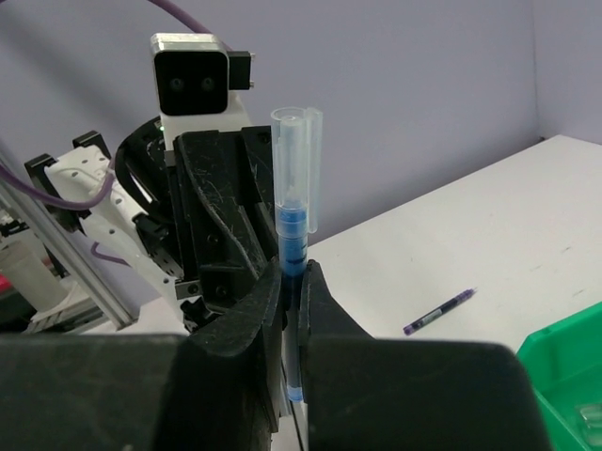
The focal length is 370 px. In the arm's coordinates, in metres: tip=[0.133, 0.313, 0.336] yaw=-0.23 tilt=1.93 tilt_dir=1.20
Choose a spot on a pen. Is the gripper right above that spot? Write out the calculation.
Pen: at (468, 293)
Going straight down, the gripper lands: below the image
Offset right in the image ≈ 0.129 m
Offset up in the image ≈ 0.289 m
Image right, in the arm's axes = (cos(yaw), sin(yaw)) = (cos(-0.23), sin(-0.23)) = (0.974, -0.228)
Image up, in the arm's axes = (-sin(yaw), cos(yaw)) = (0.228, 0.974)
Move = offset right × image right + offset up × image up = 0.129 × (0.974, -0.228) + 0.289 × (0.228, 0.974) = (0.192, 0.252) m
New position = tip + move = (0.133, 0.313) + (0.192, 0.252) = (0.325, 0.565) m
Length of the move = √(0.192² + 0.252²) = 0.317 m
Lined up (within 0.02 m)? 0.317 ≥ 0.02, so no
